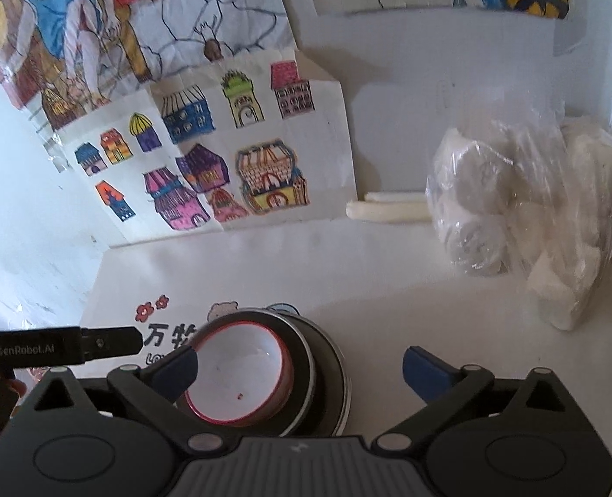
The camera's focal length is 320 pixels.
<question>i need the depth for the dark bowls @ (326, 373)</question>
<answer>Around 24.7 centimeters</answer>
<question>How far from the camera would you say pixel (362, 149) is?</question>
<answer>Around 34.8 centimeters</answer>
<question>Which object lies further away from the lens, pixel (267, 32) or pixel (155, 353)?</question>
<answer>Pixel (155, 353)</answer>
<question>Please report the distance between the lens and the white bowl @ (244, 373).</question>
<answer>Around 23.6 centimeters</answer>
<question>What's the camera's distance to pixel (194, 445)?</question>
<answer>Around 5.0 centimeters</answer>
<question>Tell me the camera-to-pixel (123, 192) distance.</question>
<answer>Around 41.3 centimeters</answer>
